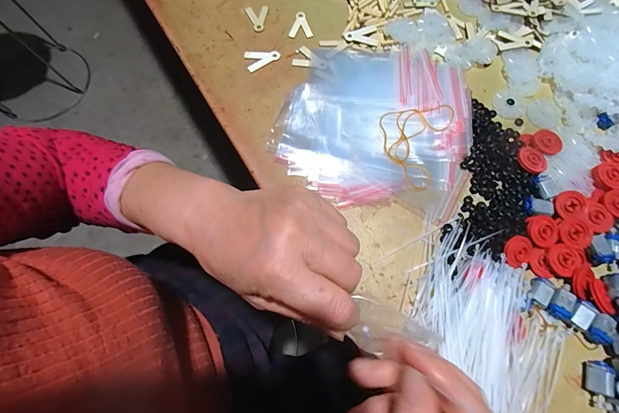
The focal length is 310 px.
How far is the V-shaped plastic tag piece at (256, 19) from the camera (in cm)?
43.3
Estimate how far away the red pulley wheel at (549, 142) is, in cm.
36.7
